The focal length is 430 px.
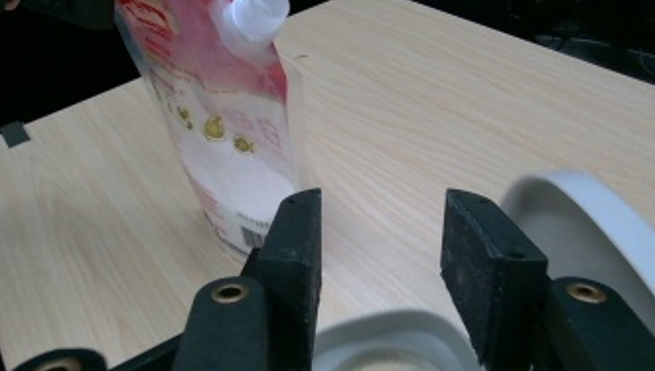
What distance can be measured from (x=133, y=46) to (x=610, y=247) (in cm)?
25.2

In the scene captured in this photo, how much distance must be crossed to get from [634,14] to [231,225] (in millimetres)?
1732

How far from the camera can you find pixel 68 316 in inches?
11.75

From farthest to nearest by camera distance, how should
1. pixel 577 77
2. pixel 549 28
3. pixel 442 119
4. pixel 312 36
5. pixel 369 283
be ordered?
pixel 549 28, pixel 312 36, pixel 577 77, pixel 442 119, pixel 369 283

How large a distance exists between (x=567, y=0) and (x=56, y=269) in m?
2.019

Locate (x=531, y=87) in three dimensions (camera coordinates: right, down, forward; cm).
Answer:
(21.7, -10.4, 44.6)

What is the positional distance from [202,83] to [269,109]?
0.039 metres

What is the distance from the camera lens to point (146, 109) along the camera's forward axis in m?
0.477

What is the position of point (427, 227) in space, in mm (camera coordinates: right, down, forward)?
(77, 33, 326)

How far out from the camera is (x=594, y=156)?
365 millimetres

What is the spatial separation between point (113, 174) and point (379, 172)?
0.245 m

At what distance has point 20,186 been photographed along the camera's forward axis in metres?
0.403

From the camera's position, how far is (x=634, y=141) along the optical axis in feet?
1.234

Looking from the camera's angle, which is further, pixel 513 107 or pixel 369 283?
pixel 513 107

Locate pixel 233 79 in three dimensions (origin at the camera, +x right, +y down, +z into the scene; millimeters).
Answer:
(-44, -50, 205)

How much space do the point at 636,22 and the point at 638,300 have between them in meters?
1.774

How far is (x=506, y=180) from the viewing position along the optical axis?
1.160ft

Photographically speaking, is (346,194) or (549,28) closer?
(346,194)

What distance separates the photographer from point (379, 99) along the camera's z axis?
17.80 inches

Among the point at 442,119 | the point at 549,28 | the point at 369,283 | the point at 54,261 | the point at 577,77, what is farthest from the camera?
the point at 549,28

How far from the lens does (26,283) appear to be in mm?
323

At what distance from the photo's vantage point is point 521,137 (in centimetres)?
39.1

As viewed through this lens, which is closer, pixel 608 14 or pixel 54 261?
pixel 54 261
